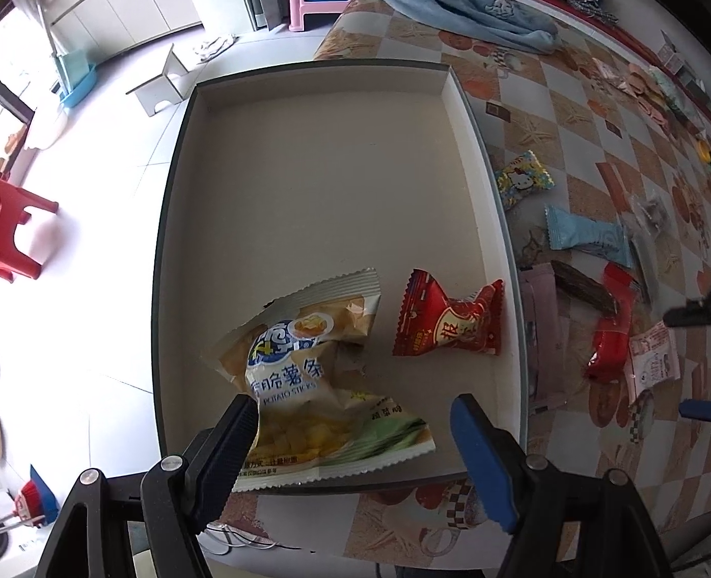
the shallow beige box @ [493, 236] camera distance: 18 centimetres
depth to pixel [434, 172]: 22 centimetres
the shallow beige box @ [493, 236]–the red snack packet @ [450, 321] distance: 7 centimetres
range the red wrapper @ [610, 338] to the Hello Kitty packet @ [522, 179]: 14 centimetres
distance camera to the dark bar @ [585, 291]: 18 centimetres
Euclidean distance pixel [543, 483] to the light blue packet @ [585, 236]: 21 centimetres
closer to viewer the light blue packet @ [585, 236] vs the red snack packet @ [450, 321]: the red snack packet
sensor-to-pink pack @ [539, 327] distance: 18 centimetres
